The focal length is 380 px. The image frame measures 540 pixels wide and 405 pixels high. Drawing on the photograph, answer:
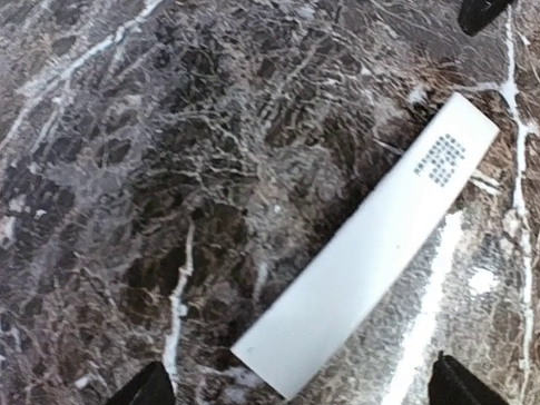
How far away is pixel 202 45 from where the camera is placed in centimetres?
19.3

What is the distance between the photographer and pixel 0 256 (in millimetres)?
158

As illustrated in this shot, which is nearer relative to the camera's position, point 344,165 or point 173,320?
point 173,320

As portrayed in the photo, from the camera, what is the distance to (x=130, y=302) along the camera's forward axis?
0.156 m

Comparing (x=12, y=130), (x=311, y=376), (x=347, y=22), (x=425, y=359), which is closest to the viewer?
(x=311, y=376)

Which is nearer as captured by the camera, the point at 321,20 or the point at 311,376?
the point at 311,376

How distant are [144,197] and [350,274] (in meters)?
0.097

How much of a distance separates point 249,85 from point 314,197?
0.066 meters

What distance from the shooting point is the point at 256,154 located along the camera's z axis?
17.6cm

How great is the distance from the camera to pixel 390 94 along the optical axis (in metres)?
0.189

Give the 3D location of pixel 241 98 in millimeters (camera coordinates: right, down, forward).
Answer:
(-15, -51, 184)

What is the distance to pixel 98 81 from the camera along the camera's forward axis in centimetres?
18.5

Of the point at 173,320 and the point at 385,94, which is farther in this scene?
the point at 385,94

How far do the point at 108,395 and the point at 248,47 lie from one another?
7.29 inches

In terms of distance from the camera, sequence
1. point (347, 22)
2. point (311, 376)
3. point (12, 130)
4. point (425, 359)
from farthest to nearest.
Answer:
point (347, 22)
point (12, 130)
point (425, 359)
point (311, 376)

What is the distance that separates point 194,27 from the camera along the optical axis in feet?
0.646

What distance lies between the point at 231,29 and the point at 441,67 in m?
0.123

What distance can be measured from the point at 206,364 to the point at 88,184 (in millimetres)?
99

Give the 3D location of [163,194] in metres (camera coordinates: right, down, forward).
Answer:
(-0.049, -0.003, 0.170)

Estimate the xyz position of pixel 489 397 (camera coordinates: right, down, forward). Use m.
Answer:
(0.047, 0.043, 0.066)

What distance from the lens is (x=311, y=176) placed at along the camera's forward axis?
174 millimetres

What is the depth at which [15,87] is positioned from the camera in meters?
0.184

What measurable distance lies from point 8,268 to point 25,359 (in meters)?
0.044
